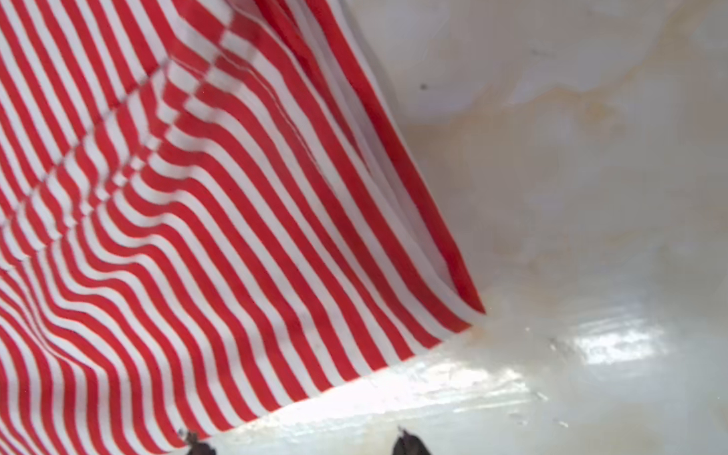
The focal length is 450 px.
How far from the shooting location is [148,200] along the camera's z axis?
0.139 metres

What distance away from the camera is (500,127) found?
4.87 inches

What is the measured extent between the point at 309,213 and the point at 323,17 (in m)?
0.053

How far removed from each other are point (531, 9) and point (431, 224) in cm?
5.7

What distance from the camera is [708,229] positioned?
121 mm

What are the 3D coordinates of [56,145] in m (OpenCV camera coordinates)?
(-0.110, -0.028, 0.147)

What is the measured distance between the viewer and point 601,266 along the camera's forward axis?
0.127 meters

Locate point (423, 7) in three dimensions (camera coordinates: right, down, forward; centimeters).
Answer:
(1.5, -5.5, 12.1)

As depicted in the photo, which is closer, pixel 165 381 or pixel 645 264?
pixel 645 264

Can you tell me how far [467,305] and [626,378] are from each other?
43 millimetres

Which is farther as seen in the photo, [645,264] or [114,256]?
[114,256]

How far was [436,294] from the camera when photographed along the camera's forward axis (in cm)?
13.4

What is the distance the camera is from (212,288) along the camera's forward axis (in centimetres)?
14.5

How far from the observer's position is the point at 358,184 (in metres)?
0.129

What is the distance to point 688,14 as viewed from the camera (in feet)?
0.370

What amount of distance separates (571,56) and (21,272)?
0.635 feet

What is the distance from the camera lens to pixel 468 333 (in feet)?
0.446

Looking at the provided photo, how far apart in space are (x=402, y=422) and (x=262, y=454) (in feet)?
0.169

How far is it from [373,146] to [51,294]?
0.129 metres

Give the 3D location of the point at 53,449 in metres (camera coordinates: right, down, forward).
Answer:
(-0.127, 0.085, 0.172)

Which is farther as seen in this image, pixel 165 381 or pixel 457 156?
pixel 165 381
